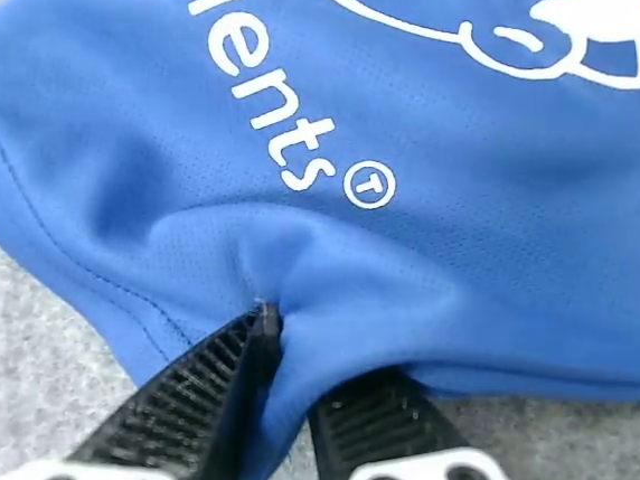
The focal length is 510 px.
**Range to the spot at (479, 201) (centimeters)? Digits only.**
12

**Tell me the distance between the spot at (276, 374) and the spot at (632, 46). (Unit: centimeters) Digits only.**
11

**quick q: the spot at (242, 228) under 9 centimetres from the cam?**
No

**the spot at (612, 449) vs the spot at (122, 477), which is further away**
spot at (612, 449)

